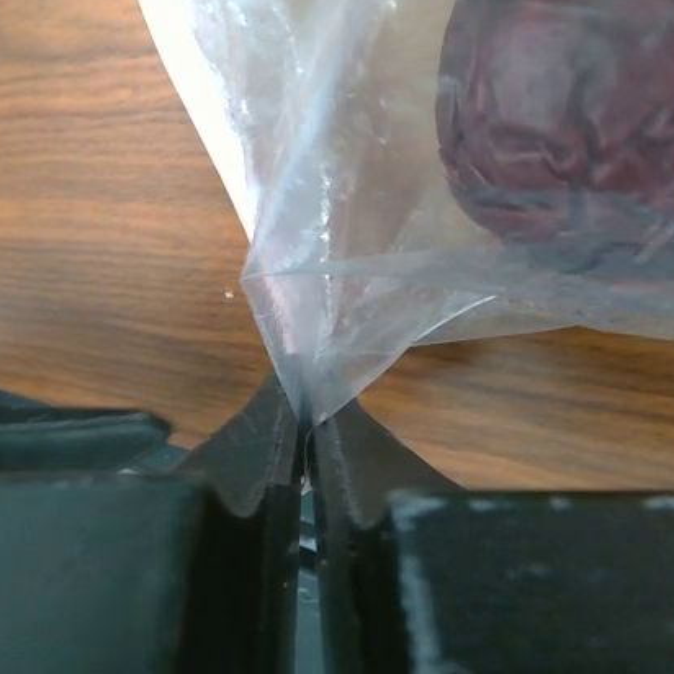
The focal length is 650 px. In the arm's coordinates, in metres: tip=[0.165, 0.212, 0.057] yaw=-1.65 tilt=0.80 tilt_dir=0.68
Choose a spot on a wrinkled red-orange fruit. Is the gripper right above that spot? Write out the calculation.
Wrinkled red-orange fruit: pixel (629, 97)
Going straight down, the gripper lands at: (398, 312)
Gap right in the picture ≈ 0.055 m
Gap up in the picture ≈ 0.062 m
Picture right, in the arm's axes = (cos(yaw), sin(yaw)) = (cos(-1.65), sin(-1.65)) = (-0.079, -0.997)
Picture up, in the arm's axes = (-sin(yaw), cos(yaw)) = (0.997, -0.079)
Move = gap right × picture right + gap up × picture up = 0.055 × (-0.079, -0.997) + 0.062 × (0.997, -0.079) = (0.057, -0.060) m
Goal = tip + move = (0.165, 0.212) + (0.057, -0.060) = (0.222, 0.152) m
Length of the move = √(0.057² + (-0.060)²) = 0.083 m
Lined up (within 0.02 m)? 0.083 ≥ 0.02, so no
